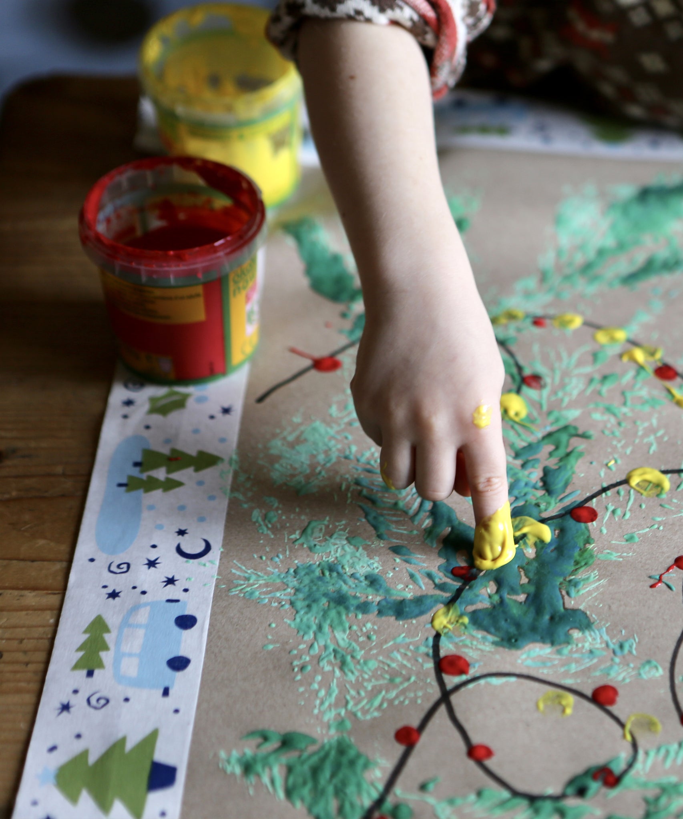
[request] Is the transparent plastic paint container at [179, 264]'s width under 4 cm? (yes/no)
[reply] no
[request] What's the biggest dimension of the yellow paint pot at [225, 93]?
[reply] 8 cm
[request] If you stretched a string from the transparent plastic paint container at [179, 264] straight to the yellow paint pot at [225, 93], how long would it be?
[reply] 14 cm
